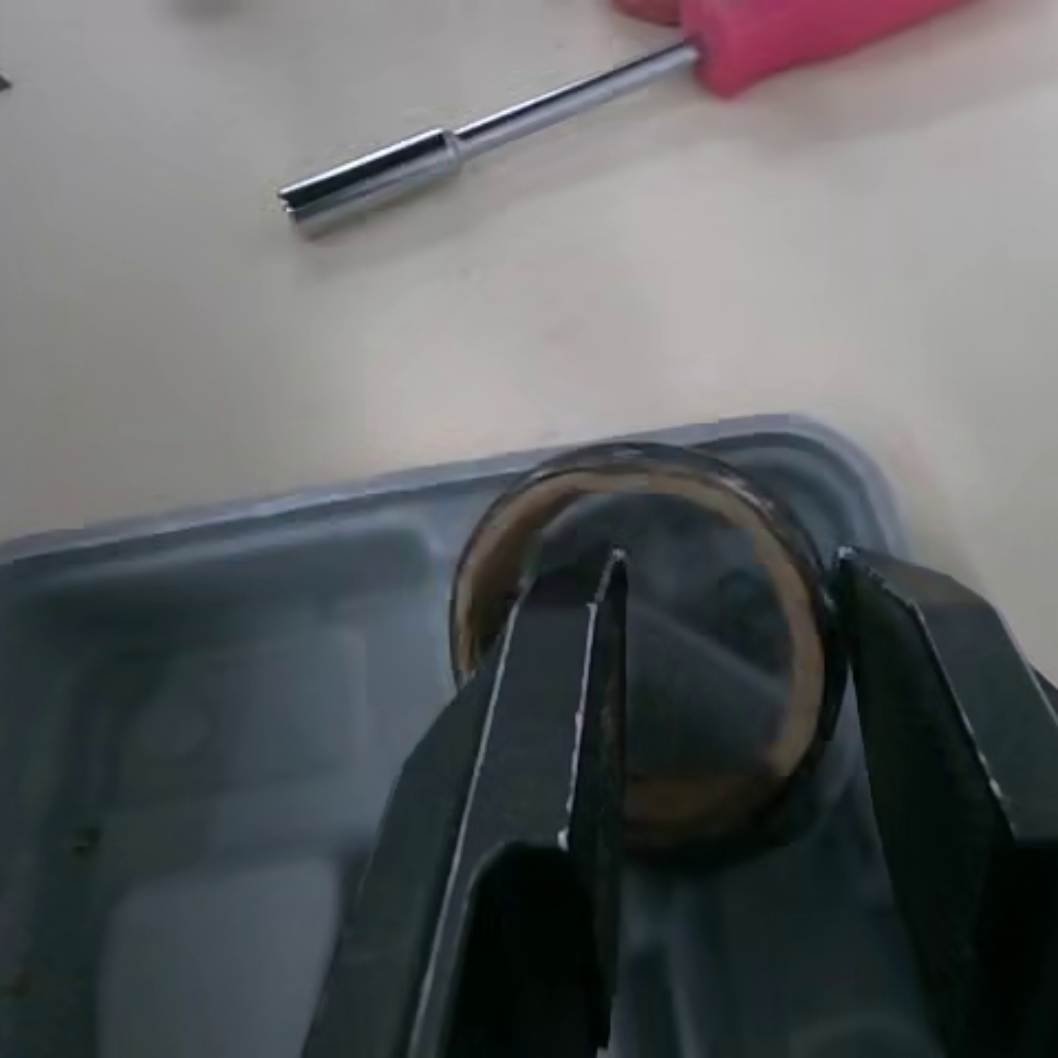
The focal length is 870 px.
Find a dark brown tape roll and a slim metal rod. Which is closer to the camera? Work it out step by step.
Dark brown tape roll: pixel (671, 810), depth ≈ 8.7 cm
Slim metal rod: pixel (424, 159), depth ≈ 14.7 cm
Depths: 8.7 < 14.7
Closer to the camera: dark brown tape roll
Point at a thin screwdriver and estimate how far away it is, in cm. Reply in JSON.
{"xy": [743, 42], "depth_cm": 15.4}
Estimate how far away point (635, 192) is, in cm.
14.6
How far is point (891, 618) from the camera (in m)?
0.080
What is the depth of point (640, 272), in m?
0.138
